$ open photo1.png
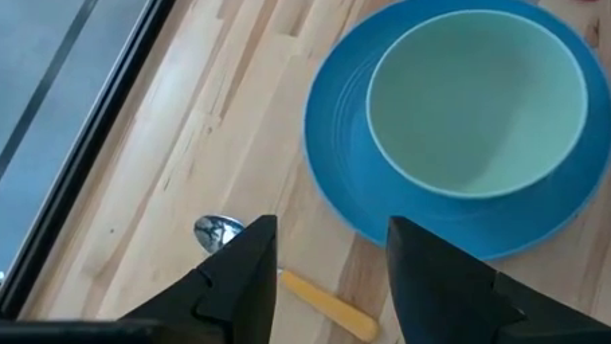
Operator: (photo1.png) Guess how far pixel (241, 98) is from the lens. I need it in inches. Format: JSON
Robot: {"value_in": 18.7}
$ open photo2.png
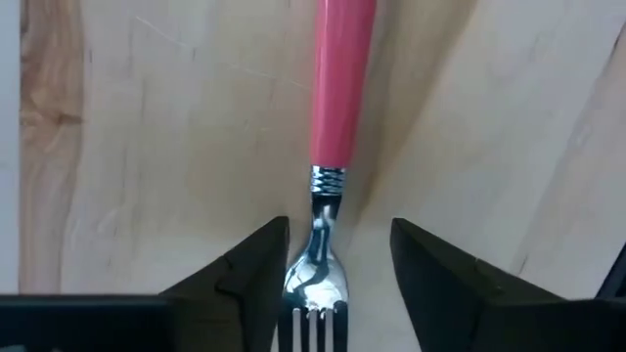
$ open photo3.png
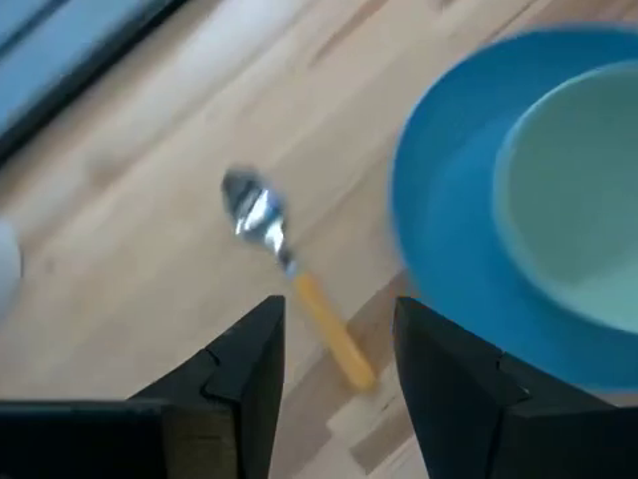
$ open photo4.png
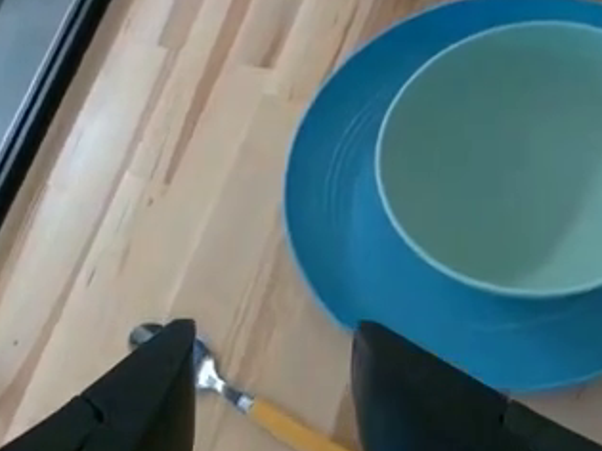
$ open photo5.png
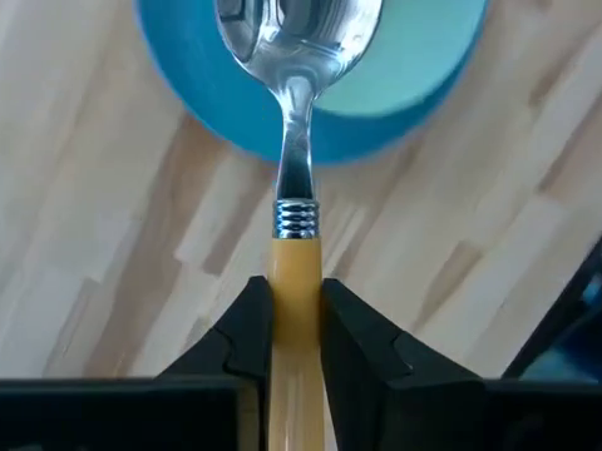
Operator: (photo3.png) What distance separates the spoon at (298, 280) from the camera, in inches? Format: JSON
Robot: {"value_in": 12.8}
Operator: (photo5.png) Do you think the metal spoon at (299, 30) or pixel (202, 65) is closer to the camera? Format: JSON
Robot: {"value": "metal spoon at (299, 30)"}
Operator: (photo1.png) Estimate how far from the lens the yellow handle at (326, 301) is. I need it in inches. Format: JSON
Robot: {"value_in": 14.8}
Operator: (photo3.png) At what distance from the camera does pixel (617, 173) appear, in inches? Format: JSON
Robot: {"value_in": 10.9}
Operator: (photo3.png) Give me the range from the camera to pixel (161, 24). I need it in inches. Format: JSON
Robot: {"value_in": 15.9}
